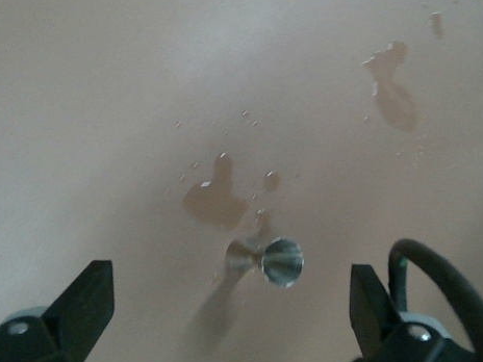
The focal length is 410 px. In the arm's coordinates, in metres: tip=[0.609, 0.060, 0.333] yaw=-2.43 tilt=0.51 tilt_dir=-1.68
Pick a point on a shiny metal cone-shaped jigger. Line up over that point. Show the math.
Shiny metal cone-shaped jigger: at (285, 266)
Where the gripper would land: (140, 252)
Gap right in the image ≈ 0.137 m
Gap up in the image ≈ -0.015 m
Image right, in the arm's axes = (cos(yaw), sin(yaw)) = (cos(-2.43), sin(-2.43)) = (-0.757, -0.653)
Image up, in the arm's axes = (-sin(yaw), cos(yaw)) = (0.653, -0.757)
Move = gap right × image right + gap up × image up = 0.137 × (-0.757, -0.653) + (-0.015) × (0.653, -0.757) = (-0.114, -0.078) m
Goal = tip + move = (0.609, 0.060) + (-0.114, -0.078) = (0.495, -0.018) m
Length of the move = √((-0.114)² + (-0.078)²) = 0.138 m
Lined up already (within 0.02 m)? 0.138 ≥ 0.02, so no
